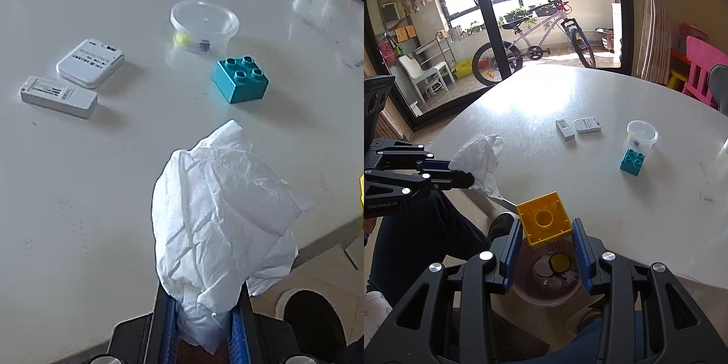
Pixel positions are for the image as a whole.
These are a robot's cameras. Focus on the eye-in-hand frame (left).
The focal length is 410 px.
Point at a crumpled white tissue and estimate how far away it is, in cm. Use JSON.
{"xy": [221, 215], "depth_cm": 10.6}
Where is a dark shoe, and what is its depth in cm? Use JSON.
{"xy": [313, 320], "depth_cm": 65.7}
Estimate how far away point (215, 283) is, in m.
0.100
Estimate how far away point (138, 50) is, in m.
0.332
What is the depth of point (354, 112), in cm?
34.3
